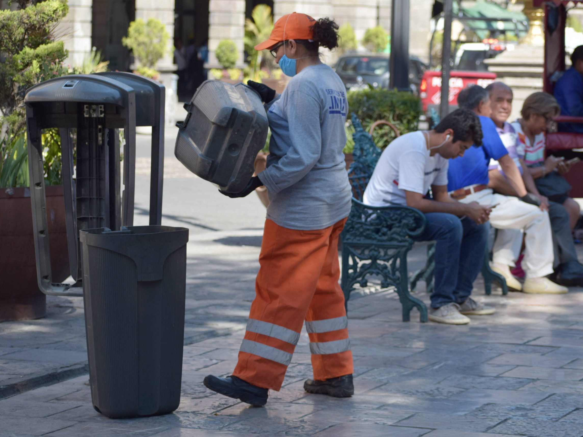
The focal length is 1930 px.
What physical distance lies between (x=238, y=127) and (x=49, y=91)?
3.21 ft

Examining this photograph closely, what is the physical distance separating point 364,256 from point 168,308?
4.72m

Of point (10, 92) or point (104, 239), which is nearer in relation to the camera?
point (104, 239)

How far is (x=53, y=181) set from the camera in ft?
41.8

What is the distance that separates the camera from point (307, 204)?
351 inches

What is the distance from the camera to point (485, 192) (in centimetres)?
1442

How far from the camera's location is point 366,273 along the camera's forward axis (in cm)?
1298

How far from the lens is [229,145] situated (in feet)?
27.5

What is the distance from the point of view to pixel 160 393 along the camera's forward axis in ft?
27.8

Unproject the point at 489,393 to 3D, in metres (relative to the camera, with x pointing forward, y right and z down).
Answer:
(9.48, 0.97, 0.86)

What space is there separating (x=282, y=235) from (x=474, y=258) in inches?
180

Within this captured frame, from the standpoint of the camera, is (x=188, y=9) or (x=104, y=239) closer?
(x=104, y=239)

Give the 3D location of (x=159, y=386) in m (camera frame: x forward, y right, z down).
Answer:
(8.46, -0.58, 0.74)

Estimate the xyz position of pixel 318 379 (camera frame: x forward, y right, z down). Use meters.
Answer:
(9.43, 0.13, 0.79)

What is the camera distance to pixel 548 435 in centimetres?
813

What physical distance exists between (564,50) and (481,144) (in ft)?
27.3

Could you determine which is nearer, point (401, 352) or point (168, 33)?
point (401, 352)

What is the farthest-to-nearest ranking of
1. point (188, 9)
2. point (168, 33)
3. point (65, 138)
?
point (188, 9) → point (168, 33) → point (65, 138)

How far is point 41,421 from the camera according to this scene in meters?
8.40

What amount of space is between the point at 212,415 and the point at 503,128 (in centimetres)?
731

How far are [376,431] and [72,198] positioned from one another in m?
2.63

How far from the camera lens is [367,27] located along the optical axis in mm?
76020

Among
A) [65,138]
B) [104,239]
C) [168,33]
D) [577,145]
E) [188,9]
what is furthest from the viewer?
[188,9]
